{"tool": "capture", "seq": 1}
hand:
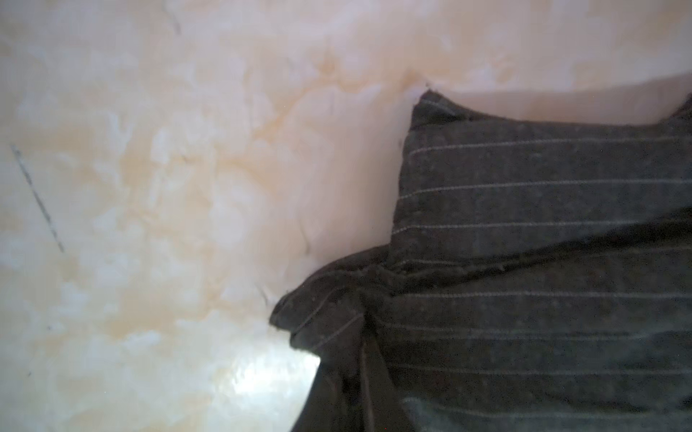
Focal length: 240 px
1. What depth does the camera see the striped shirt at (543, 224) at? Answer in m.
Approximately 0.085 metres.
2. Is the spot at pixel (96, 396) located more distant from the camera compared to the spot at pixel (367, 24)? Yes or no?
Yes.
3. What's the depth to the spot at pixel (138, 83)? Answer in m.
Approximately 0.093 metres.
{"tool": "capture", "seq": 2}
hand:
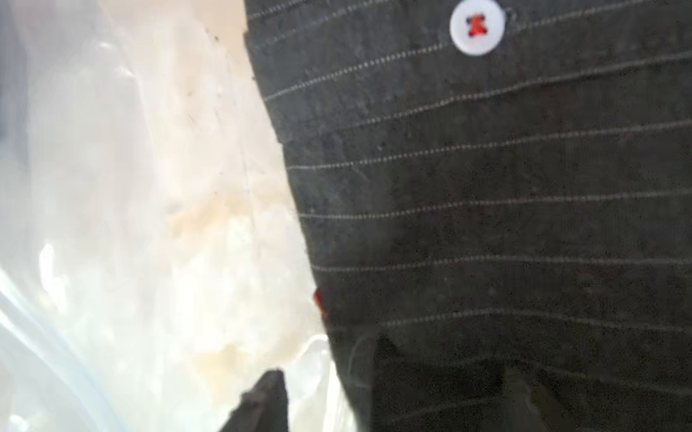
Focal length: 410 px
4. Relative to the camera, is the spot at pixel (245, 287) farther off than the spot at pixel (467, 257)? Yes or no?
Yes.
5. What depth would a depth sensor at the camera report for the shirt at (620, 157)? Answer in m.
Approximately 0.088 metres.
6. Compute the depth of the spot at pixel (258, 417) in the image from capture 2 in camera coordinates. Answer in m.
Approximately 0.089 metres.
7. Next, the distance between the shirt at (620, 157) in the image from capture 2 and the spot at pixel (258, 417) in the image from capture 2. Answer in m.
Approximately 0.095 metres.
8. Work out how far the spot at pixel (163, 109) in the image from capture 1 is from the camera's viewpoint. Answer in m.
Approximately 0.093 metres.
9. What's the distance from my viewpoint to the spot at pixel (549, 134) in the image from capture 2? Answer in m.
Approximately 0.094 metres.
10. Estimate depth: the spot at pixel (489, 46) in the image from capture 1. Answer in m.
Approximately 0.087 metres.
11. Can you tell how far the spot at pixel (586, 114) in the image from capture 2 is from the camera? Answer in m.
Approximately 0.089 metres.
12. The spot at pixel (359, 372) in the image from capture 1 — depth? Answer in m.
Approximately 0.077 metres.
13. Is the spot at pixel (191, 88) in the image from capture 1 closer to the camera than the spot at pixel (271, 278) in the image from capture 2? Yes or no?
Yes.
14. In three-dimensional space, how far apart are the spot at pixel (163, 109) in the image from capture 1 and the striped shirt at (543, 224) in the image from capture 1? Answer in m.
Approximately 0.146 metres.
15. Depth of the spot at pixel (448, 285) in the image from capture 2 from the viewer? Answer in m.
Approximately 0.113 metres.
